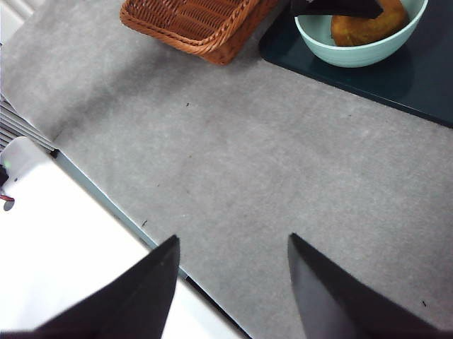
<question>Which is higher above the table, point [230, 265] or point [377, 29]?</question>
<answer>point [377, 29]</answer>
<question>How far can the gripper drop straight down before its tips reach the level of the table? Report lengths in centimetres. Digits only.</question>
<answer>18.1</answer>
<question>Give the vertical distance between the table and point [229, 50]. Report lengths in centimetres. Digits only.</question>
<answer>2.4</answer>
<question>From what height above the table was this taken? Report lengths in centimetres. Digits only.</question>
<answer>29.8</answer>
